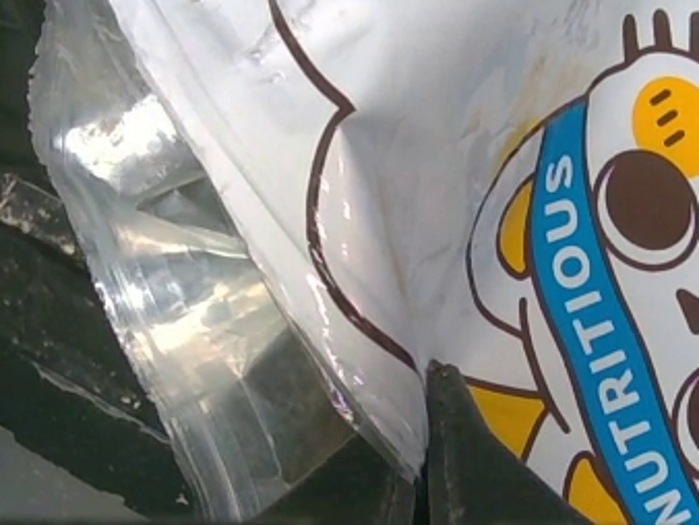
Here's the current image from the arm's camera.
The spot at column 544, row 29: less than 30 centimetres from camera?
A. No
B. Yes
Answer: B. Yes
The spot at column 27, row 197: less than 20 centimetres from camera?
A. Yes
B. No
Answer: B. No
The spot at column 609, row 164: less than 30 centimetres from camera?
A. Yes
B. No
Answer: A. Yes
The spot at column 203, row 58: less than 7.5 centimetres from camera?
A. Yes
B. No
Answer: B. No
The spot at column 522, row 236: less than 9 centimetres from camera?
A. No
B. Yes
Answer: A. No
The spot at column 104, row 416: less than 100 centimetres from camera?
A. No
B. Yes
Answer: B. Yes
